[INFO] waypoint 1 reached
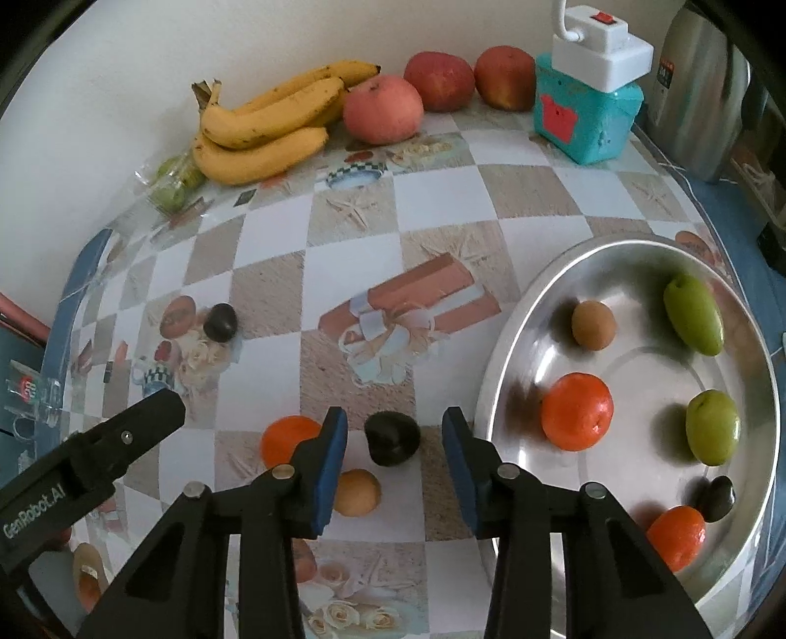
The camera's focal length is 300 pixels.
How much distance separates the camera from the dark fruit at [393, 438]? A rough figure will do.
5 inches

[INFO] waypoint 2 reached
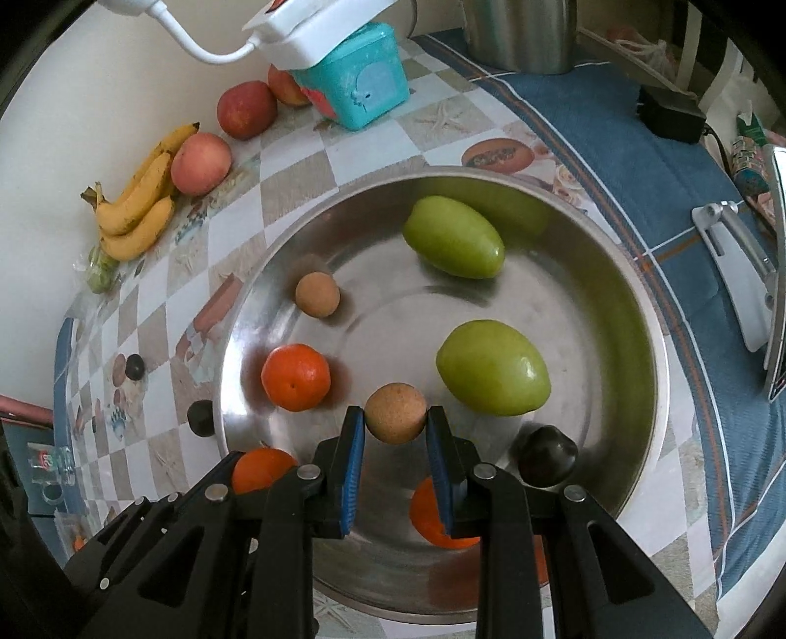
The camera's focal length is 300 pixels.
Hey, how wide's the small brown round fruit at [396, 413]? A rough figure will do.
1 inch

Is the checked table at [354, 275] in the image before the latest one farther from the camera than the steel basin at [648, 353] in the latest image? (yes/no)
yes

